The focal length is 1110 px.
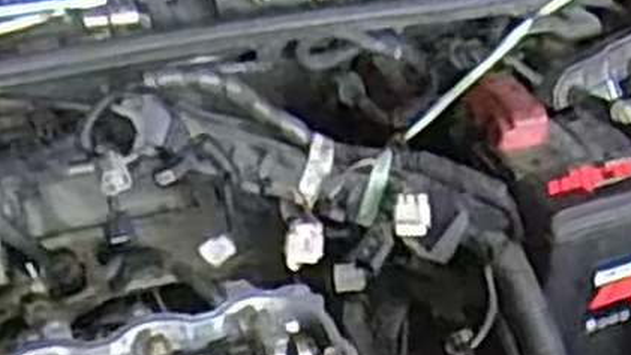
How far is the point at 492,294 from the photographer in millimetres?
869

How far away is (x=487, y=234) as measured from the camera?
0.866 m

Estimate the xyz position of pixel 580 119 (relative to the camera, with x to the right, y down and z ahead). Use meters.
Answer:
(0.218, -0.048, 0.905)

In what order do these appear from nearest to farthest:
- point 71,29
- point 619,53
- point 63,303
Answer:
point 71,29, point 619,53, point 63,303

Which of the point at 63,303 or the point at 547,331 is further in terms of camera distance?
the point at 63,303

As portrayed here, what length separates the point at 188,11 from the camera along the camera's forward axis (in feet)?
2.822

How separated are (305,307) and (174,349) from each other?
10.2cm

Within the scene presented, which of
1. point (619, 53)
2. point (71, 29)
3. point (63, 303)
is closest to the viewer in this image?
point (71, 29)

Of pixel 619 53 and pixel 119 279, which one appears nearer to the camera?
pixel 619 53

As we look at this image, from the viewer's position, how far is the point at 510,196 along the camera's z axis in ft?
2.820

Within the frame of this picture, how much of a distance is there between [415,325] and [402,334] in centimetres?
3.1

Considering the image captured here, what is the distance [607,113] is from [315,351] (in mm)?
308

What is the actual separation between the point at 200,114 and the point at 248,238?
1.129ft

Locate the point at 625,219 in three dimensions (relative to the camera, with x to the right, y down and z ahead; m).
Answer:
(0.241, 0.033, 0.855)

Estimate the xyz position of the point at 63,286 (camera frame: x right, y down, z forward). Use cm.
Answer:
(-24.6, 10.7, 109.6)

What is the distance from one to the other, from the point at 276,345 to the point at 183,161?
0.154m

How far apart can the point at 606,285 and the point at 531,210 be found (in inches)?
3.78

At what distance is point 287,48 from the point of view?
3.180ft

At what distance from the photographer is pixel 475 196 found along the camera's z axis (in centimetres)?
86.6

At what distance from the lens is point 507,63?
915 millimetres

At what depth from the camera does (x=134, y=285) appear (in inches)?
44.88

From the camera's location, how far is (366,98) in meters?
1.061
